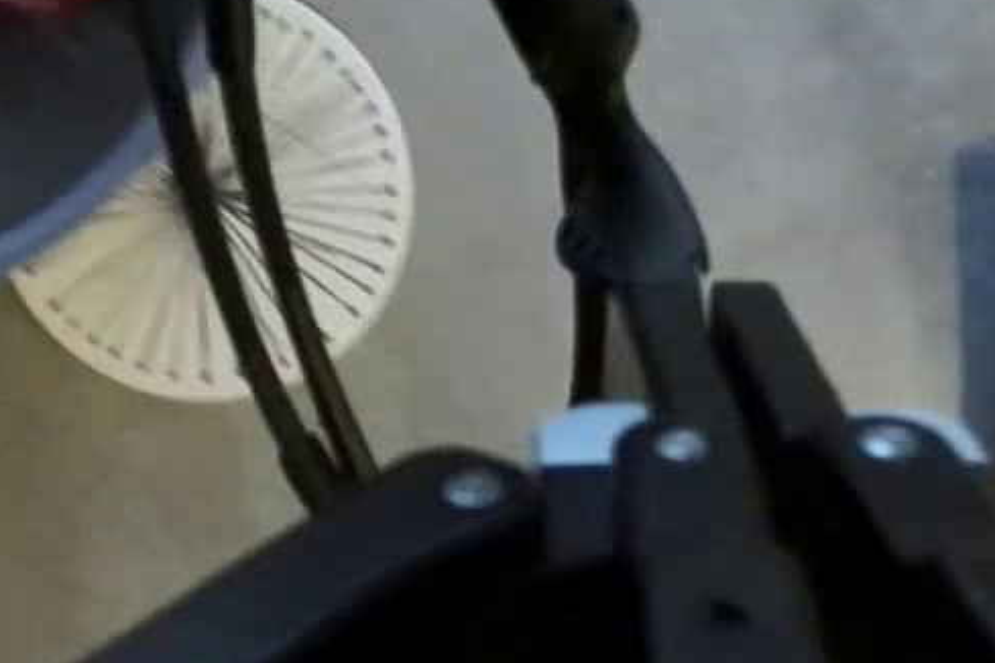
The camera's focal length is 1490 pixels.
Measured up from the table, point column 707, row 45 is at 0 inches.
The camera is 14 inches above the table.
